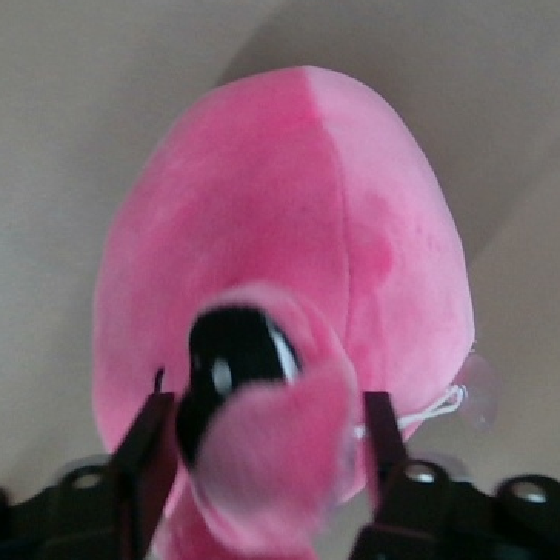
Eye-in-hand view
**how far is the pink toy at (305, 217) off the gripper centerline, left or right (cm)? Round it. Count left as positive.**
-1

